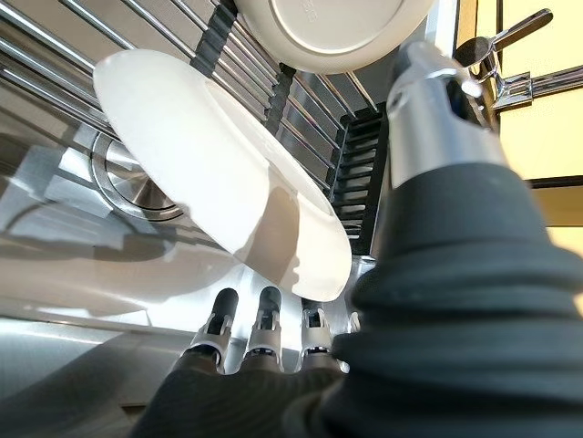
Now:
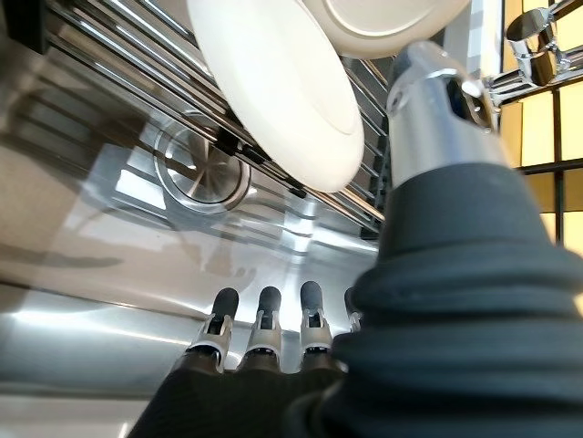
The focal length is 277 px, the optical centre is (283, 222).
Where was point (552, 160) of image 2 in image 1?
hidden
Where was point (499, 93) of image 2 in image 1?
hidden
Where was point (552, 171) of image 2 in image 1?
hidden
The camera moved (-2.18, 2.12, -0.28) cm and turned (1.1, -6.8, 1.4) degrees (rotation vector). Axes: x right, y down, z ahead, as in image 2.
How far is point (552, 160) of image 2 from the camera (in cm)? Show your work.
Same point in image 1: hidden, so can't triangulate
Depth by eye ≈ 33.7 cm
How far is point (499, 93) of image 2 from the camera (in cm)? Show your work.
Same point in image 1: hidden, so can't triangulate
Depth by eye ≈ 33.9 cm
